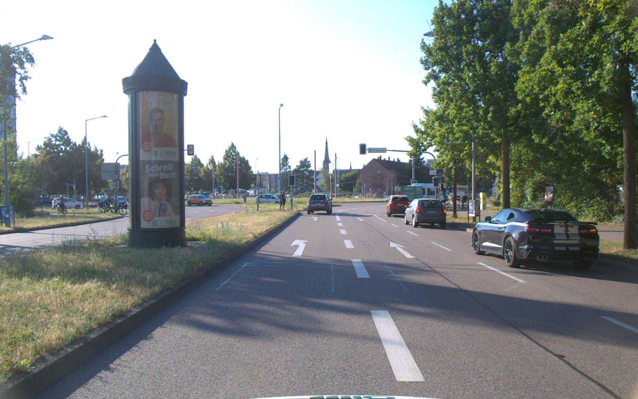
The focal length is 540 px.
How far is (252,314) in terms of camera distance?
23.7 feet

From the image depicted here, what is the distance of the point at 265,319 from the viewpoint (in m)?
6.86

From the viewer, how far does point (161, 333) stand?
6095mm

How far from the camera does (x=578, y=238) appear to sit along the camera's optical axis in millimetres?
11099

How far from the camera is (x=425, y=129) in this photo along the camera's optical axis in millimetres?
33195

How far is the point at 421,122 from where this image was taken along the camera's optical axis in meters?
35.3

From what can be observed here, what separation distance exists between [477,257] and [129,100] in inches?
396

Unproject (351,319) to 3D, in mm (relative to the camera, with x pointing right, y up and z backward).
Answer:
(356, -1506, -6914)

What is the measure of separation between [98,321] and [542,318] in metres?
5.46

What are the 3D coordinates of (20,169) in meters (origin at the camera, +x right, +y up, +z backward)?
(-30.93, 2.56, -54.67)

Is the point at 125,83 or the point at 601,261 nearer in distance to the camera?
the point at 601,261

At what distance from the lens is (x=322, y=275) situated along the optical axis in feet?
35.3

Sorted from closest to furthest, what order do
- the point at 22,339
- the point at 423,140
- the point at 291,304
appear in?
the point at 22,339, the point at 291,304, the point at 423,140

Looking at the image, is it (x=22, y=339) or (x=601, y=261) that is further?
(x=601, y=261)

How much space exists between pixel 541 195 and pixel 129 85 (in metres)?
27.3

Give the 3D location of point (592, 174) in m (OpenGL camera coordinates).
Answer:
(12.96, 0.99, -25.92)

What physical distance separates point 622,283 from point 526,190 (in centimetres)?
2488

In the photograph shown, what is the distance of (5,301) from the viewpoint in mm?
6613

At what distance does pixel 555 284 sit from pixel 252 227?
14.1m

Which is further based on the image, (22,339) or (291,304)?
(291,304)

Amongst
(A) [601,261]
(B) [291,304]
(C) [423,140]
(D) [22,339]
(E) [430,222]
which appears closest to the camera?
(D) [22,339]

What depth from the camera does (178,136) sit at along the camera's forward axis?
1456 cm

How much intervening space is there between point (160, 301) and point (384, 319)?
304 centimetres
